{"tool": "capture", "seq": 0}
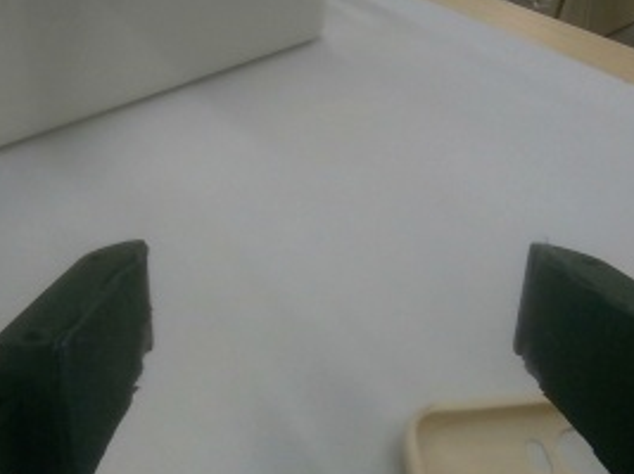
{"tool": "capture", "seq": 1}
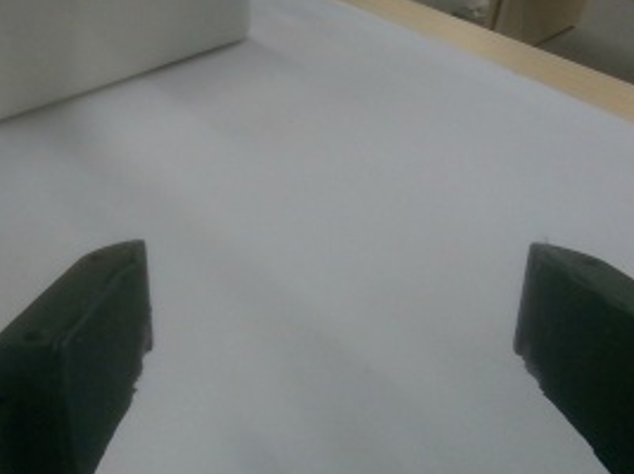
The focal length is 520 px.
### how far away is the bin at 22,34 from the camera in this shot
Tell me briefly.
30.4cm, roughly.

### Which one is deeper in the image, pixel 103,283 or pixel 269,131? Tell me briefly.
Pixel 269,131 is the farther one.

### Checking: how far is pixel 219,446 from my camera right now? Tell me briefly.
It's about 18.7cm away.

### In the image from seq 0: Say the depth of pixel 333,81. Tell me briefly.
That's 35.2cm.

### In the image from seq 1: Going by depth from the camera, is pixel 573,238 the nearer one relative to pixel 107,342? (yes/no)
No.

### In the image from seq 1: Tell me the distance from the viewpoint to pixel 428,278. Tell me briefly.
24.8cm or so.

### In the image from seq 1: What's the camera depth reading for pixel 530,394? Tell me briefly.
Somewhere near 20.6cm.

